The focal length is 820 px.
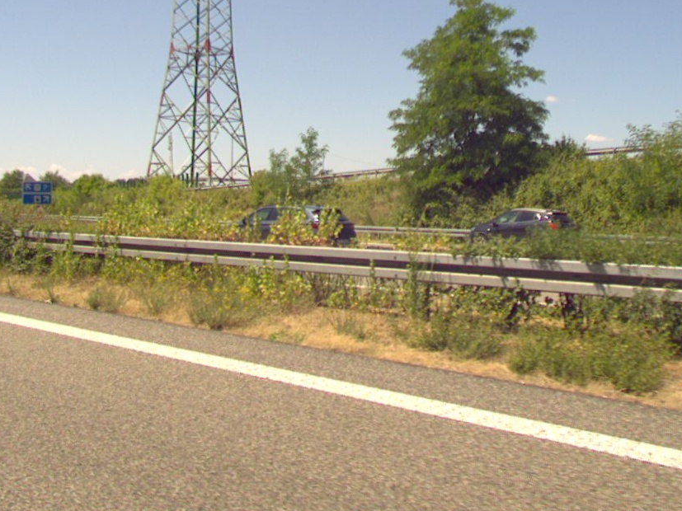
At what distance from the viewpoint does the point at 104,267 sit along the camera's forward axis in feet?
42.1

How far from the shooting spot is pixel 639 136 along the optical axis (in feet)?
110

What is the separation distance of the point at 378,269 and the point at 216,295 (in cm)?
280

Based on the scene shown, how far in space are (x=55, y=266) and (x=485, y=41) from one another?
31.7 m

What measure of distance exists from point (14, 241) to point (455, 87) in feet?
87.9

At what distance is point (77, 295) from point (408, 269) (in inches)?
214

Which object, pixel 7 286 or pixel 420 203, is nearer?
pixel 7 286

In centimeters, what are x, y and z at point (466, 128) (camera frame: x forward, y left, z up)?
(3857, -596, 587)

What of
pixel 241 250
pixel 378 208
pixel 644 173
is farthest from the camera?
pixel 378 208

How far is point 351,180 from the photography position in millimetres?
53424

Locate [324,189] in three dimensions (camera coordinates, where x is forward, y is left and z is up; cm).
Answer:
(5121, 99, 404)

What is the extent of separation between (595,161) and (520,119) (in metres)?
4.10

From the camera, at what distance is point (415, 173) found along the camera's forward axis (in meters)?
41.3

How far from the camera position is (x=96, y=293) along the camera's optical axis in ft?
39.6

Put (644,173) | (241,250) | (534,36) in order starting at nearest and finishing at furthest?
1. (241,250)
2. (644,173)
3. (534,36)

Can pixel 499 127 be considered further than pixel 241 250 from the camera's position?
Yes

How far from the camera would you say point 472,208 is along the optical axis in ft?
129

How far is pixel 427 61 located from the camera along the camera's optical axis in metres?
39.8

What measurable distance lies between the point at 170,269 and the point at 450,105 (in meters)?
28.2

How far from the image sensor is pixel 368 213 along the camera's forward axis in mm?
46360

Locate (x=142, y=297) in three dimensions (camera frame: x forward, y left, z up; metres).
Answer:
(11.31, 2.71, -0.54)

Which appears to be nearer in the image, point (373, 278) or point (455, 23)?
point (373, 278)

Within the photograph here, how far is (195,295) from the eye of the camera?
10.6m
